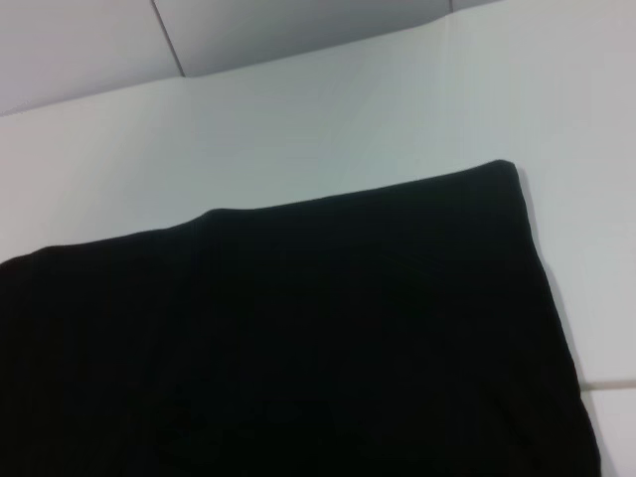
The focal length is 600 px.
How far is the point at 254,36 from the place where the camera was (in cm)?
81.8

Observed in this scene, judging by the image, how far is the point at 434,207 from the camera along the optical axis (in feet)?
1.438

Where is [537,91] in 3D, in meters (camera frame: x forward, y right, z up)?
(0.547, 0.192, 0.134)

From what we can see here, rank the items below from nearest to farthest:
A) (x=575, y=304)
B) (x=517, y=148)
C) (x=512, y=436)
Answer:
(x=512, y=436) → (x=575, y=304) → (x=517, y=148)

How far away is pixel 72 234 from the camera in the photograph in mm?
574

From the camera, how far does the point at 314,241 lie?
1.465 feet

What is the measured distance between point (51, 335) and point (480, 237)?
1.038ft

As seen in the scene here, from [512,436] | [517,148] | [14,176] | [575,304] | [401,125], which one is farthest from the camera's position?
[14,176]

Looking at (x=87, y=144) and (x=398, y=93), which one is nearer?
(x=398, y=93)

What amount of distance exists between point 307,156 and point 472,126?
0.153 meters

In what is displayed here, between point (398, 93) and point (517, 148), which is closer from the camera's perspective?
point (517, 148)

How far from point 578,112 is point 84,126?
61.5cm

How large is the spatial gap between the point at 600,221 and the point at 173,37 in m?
0.645

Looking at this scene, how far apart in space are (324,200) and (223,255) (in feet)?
0.307

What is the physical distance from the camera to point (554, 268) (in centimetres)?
36.3

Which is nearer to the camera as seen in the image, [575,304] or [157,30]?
[575,304]

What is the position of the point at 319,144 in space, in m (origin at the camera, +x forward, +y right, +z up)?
(0.583, -0.004, 0.093)

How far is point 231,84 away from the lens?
790mm

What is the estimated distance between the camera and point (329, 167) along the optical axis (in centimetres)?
54.1

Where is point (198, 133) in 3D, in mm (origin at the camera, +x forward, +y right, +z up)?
(690, -143, 122)

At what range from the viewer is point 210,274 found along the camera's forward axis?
1.480ft

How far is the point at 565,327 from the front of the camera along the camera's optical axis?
1.068ft

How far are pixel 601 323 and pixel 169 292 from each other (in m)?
0.291
